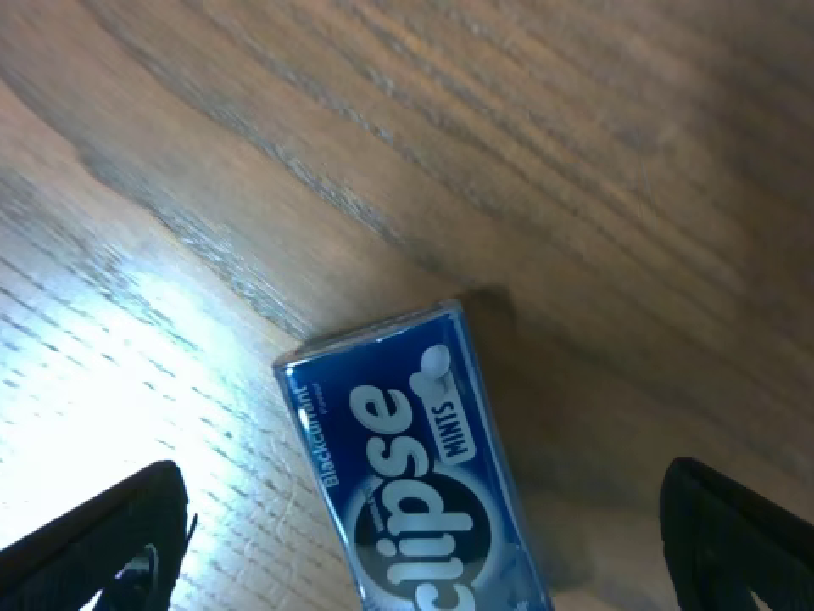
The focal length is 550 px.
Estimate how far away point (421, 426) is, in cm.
10.6
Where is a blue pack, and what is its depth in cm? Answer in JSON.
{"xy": [380, 384], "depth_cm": 10.6}
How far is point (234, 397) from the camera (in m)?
0.13
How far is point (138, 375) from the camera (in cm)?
13.0
